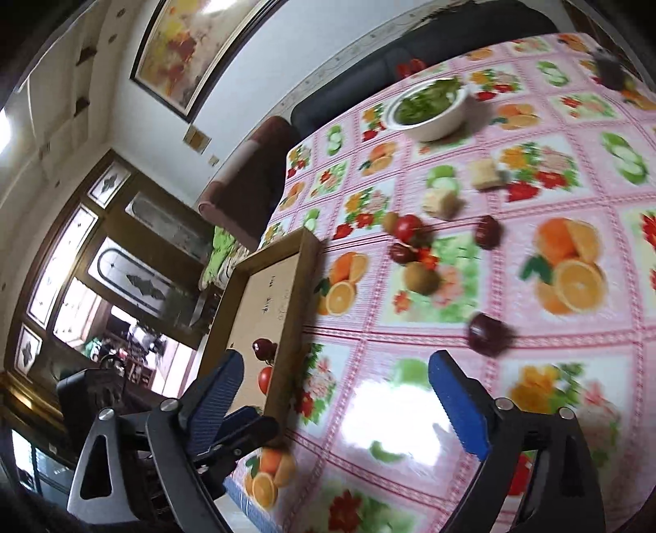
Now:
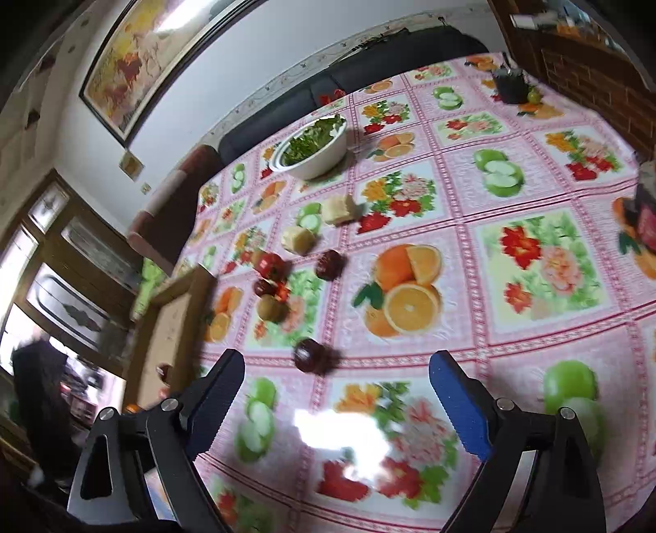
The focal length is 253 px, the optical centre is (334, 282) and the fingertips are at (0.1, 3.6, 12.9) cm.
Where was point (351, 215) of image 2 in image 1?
[498, 181]
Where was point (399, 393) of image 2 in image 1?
[575, 375]
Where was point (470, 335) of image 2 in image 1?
[630, 317]
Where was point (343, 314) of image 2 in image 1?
[511, 287]
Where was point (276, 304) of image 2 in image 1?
[425, 273]
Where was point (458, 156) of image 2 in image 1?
[586, 135]
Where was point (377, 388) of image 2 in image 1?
[555, 370]
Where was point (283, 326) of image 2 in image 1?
[436, 298]
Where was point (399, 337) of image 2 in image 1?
[572, 315]
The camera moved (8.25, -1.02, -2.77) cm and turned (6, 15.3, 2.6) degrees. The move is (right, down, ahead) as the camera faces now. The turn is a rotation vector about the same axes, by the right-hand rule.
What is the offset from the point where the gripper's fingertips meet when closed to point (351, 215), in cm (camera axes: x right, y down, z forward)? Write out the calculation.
Match in image 1: (498, 181)
Lens distortion: too large to triangulate
Depth by eye ~ 26.9 cm
Right of the camera ~ 1.8 cm
Down from the camera ~ -7.3 cm
Offset = (right, down, depth) - fingertips = (1.8, -7.3, 26.9) - (0.1, 3.6, 12.9) = (1.7, -10.9, 14.0) cm
Would the fingertips close on that exact spot? no
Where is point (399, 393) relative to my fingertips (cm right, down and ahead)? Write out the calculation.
Match in image 1: (575, 375)
Lens distortion: too large to triangulate
Depth by eye ~ 15.4 cm
Right of the camera ~ 4.4 cm
Down from the camera ~ 7.4 cm
Offset = (right, down, depth) - fingertips = (4.4, 7.4, 15.4) - (0.1, 3.6, 12.9) = (4.3, 3.8, 2.5) cm
Would the fingertips close on that exact spot? no
